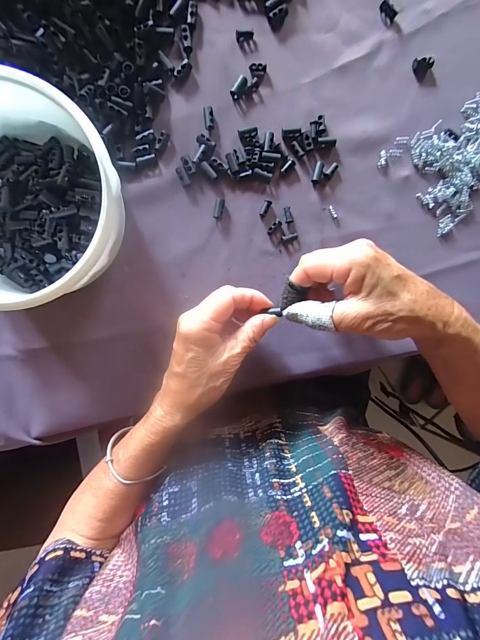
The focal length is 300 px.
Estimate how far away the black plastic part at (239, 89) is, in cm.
27.9
